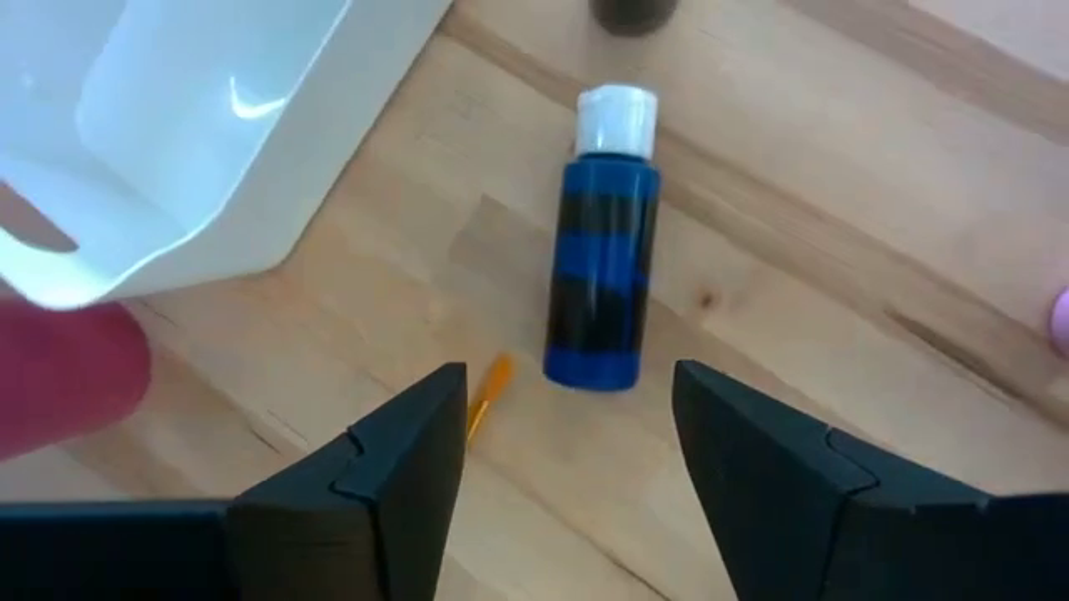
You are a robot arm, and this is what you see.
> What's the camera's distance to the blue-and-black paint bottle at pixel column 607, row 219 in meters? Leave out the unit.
0.174
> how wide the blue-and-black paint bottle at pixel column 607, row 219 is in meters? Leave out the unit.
0.031
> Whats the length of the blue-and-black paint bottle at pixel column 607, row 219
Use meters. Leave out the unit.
0.098
